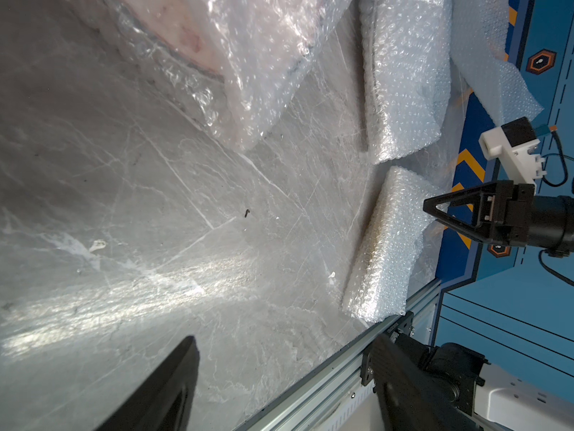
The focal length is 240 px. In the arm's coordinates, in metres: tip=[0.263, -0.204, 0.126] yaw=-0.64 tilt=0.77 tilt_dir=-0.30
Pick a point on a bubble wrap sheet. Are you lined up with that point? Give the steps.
Bubble wrap sheet: at (406, 29)
Going straight down, the gripper lands at: (183, 259)
Gap right in the picture ~ 0.210 m
Gap up in the picture ~ 0.179 m
Picture right, in the arm's axes = (cos(yaw), sin(yaw)) = (cos(-0.64), sin(-0.64)) = (0.802, -0.597)
Picture up, in the arm's axes = (-sin(yaw), cos(yaw)) = (0.597, 0.802)
Move = gap right * picture right + gap up * picture up = 0.210 * (0.802, -0.597) + 0.179 * (0.597, 0.802) = (0.275, 0.018) m
Goal = tip + move = (0.263, -0.204) + (0.275, 0.018) = (0.538, -0.186) m
Length of the move = sqrt(0.275**2 + 0.018**2) = 0.276 m
Lined up (within 0.02 m)? 0.276 >= 0.02, so no
